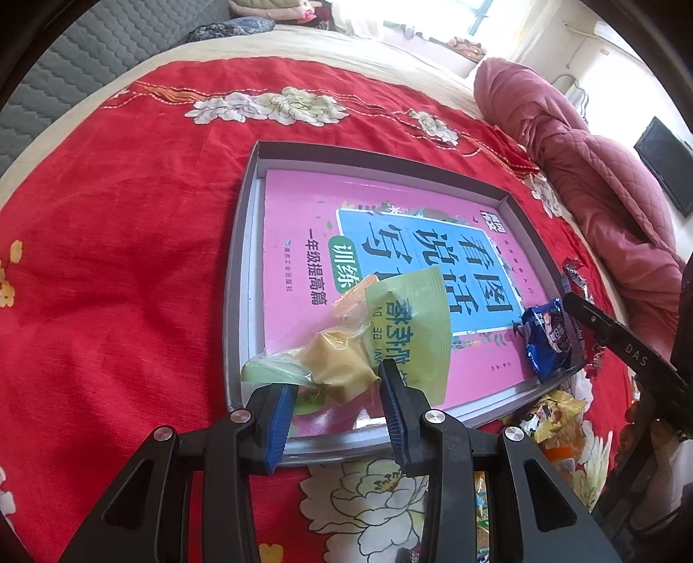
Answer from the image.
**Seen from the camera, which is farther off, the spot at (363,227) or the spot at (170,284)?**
The spot at (363,227)

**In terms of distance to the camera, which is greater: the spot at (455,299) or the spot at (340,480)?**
The spot at (455,299)

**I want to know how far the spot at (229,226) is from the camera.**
169mm

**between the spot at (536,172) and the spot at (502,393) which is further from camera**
The spot at (536,172)

